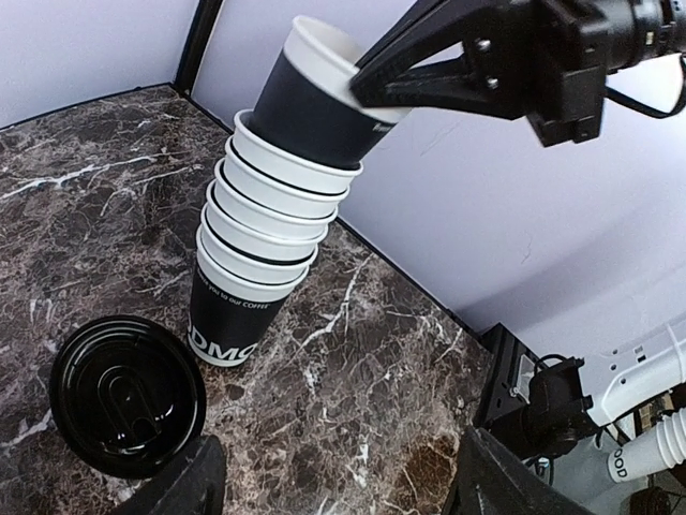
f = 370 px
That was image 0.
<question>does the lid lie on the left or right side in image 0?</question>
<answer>left</answer>
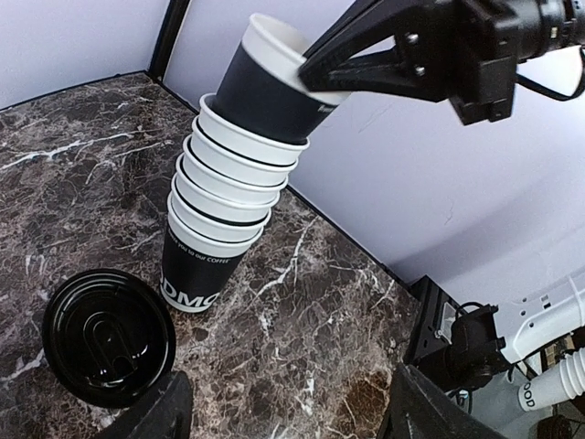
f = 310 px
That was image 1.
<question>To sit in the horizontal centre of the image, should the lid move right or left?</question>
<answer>right</answer>
